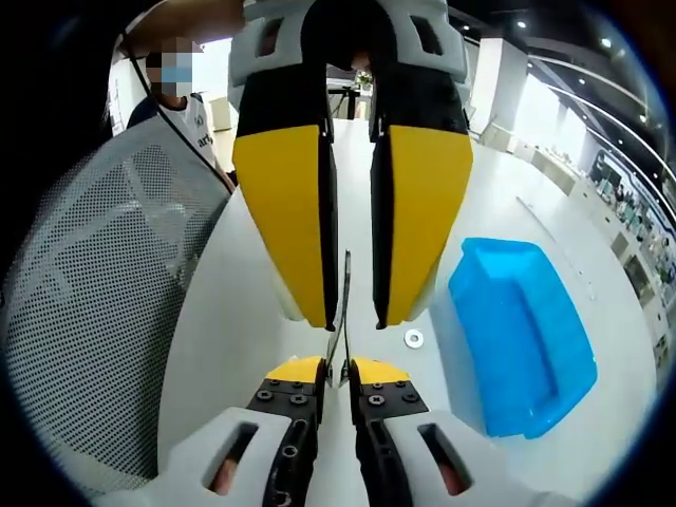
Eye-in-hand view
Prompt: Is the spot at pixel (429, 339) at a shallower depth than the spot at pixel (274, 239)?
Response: No.

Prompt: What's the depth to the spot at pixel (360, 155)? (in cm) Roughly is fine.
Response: 41

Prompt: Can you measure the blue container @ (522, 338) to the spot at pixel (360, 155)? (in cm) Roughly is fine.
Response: 41

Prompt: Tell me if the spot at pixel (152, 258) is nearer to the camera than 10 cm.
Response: No.

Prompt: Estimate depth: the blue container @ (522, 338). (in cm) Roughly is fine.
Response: 15

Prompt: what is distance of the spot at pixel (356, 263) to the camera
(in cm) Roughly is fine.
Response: 21

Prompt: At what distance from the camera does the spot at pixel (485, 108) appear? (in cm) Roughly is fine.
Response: 254

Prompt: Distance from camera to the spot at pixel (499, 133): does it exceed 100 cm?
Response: Yes.

